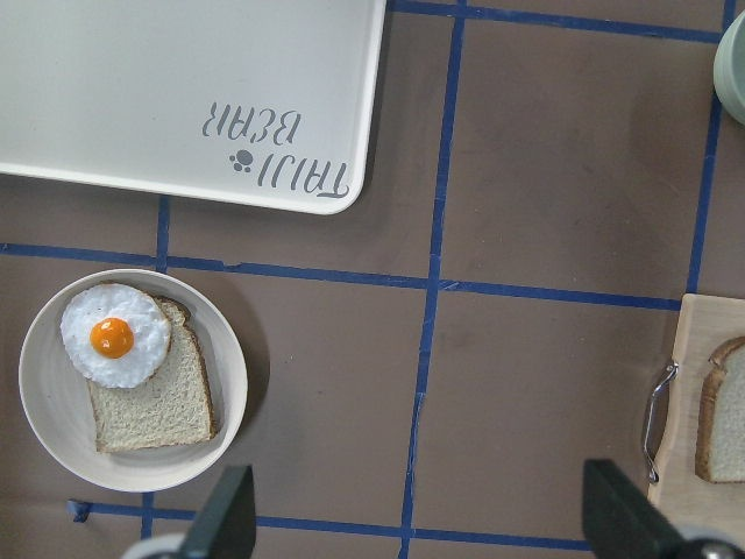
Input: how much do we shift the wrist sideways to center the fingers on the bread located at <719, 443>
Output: 296 mm to the right.
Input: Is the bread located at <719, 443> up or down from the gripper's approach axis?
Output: Down.
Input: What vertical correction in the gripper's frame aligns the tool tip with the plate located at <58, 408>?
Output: 92 mm down.
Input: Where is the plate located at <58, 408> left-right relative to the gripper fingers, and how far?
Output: 296 mm to the left.
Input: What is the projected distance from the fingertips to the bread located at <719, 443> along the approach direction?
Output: ~312 mm.
